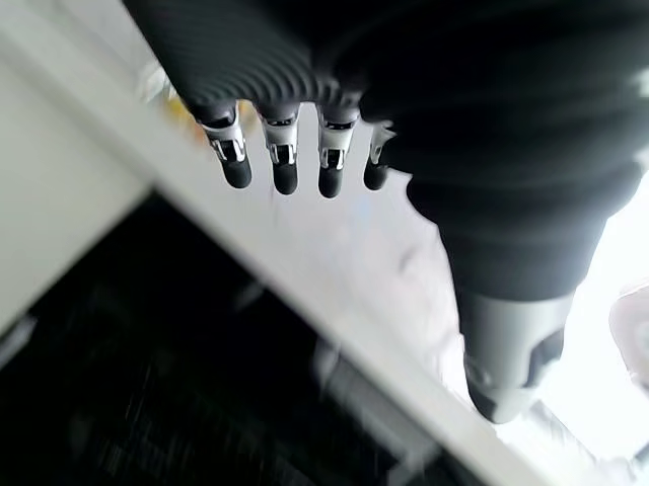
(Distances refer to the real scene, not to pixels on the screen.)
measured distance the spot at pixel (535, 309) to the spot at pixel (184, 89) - 10 cm
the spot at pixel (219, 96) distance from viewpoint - 8 cm
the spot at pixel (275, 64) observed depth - 6 cm
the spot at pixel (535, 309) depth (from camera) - 7 cm
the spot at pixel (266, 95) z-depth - 8 cm
